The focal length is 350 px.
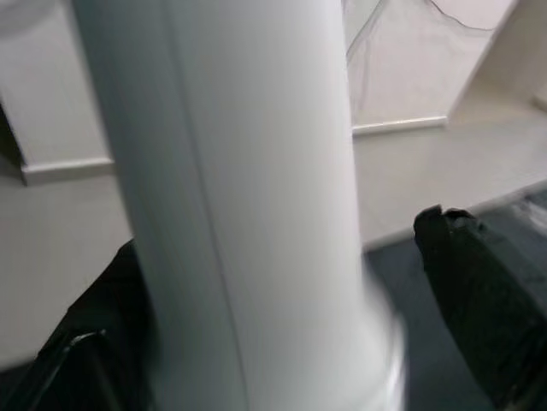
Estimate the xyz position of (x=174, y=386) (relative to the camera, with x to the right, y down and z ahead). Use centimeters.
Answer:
(-1.9, 3.6, 6.8)

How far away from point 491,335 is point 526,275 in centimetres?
1.3

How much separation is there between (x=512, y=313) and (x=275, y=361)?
4.4 cm

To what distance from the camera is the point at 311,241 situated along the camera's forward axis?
0.061m

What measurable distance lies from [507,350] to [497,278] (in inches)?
0.51

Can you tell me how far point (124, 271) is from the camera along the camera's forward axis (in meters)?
0.070

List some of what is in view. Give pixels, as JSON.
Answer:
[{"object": "leg", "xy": [248, 215]}]

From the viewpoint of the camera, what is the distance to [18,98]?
2.745 feet

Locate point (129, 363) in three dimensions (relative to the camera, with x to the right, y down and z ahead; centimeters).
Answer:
(-2.6, 3.0, 6.4)

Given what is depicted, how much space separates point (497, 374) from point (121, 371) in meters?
0.070

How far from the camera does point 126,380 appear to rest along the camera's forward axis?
6.4 centimetres

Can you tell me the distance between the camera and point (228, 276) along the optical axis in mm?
58

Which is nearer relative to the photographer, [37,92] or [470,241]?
[470,241]

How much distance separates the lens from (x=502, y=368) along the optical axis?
2.52 inches

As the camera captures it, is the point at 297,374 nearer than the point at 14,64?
Yes

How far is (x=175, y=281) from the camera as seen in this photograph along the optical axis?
2.41 inches

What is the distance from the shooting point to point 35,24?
77.2 cm

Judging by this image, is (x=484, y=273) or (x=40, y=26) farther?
(x=40, y=26)
